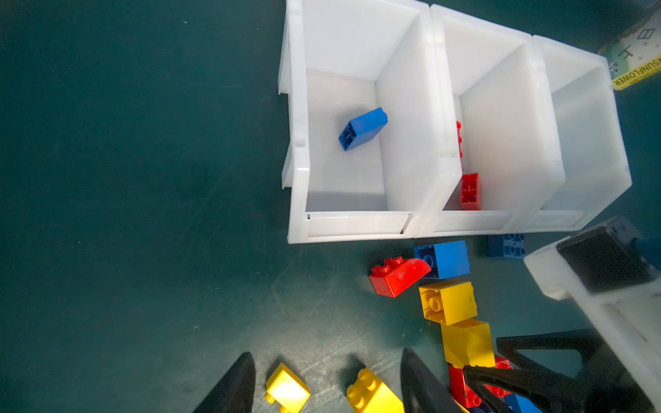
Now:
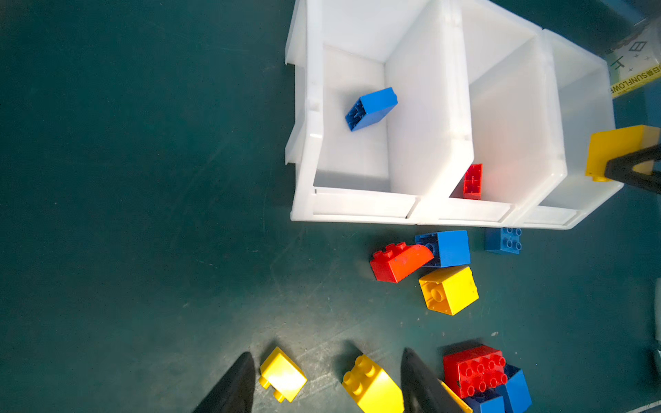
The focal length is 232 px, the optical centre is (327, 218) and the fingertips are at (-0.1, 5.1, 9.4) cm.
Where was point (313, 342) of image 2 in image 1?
[316, 356]
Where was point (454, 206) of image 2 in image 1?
[450, 218]
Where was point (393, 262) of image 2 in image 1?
[389, 277]
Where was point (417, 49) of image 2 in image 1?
[403, 69]
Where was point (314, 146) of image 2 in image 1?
[302, 178]
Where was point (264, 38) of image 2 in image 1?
[258, 72]
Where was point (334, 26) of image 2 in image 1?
[323, 55]
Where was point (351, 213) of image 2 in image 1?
[345, 233]
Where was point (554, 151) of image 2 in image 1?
[550, 157]
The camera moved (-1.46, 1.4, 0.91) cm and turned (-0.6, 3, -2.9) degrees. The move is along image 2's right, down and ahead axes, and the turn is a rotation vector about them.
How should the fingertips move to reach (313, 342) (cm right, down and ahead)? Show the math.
In image 1: (316, 356)
Lens distortion: small
Without the rotation = (316, 356) rotated by (0.6, -3, 2.9) degrees = (297, 352)
Shift in x = 297 − 313 = -16 px
Pixels from centre = 297 − 327 = -30 px
Depth = (focal length × move right − pixels from centre × move ahead) / shift = (232 × (-1.46) − (-30) × 0.91) / (-16) = (-338.72 − (-27.3)) / (-16) = -311.42 / (-16) = 19.5 cm
Right of the camera ≈ -1.1 cm
Down from the camera ≈ 9.7 cm
From the fingertips = (right, down, depth) − fingertips = (-1.1, 9.7, 19.5) − (-0.1, 5.1, 9.4) = (-1.0, 4.6, 10.1) cm
Between the fingers? no
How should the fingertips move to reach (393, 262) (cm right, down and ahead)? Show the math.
In image 1: (389, 277)
Lens distortion: small
Without the rotation = (389, 277) rotated by (0.6, -3, 2.9) degrees = (373, 276)
Shift in x = 373 − 393 = -20 px
Pixels from centre = 373 − 327 = 46 px
Depth = (focal length × move right − pixels from centre × move ahead) / shift = (232 × (-1.46) − 46 × 0.91) / (-20) = (-338.72 − 41.86) / (-20) = -380.58 / (-20) = 19.0 cm
Right of the camera ≈ 5.5 cm
Down from the camera ≈ 3.4 cm
From the fingertips = (right, down, depth) − fingertips = (5.5, 3.4, 19.0) − (-0.1, 5.1, 9.4) = (5.6, -1.7, 9.6) cm
Between the fingers? no
